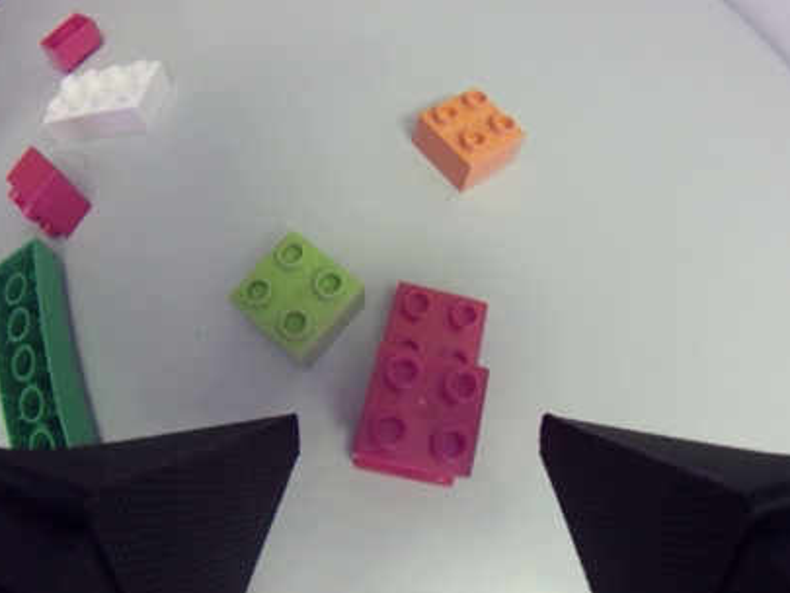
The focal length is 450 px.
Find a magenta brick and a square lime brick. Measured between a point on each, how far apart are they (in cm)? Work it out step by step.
Magenta brick: at (63, 203), depth ≈ 13.4 cm
Square lime brick: at (297, 295), depth ≈ 13.3 cm
Difference across the image ≈ 11.7 cm
Depth difference = 13.4 - 13.3 = 0.1 cm
Straight-line distance = √(difference across the image² + depth difference²) = √(11.7² + 0.1²) = 11.7 cm
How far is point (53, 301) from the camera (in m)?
0.124
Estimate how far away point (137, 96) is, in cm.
15.0
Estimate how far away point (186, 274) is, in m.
0.149
